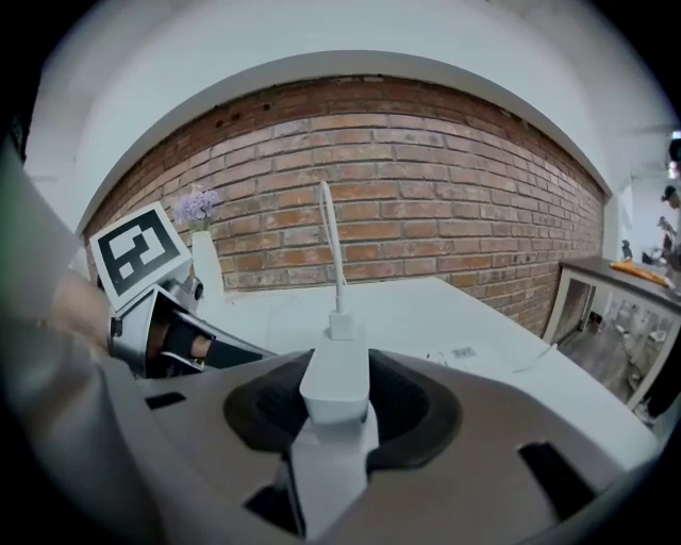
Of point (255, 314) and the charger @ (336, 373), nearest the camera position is the charger @ (336, 373).
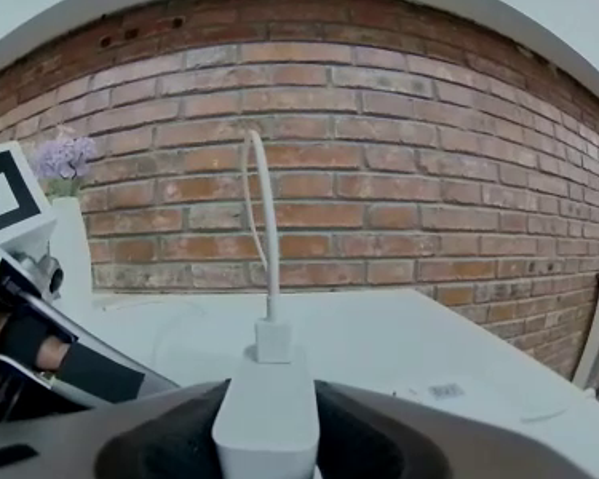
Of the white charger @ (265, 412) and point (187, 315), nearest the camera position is the white charger @ (265, 412).
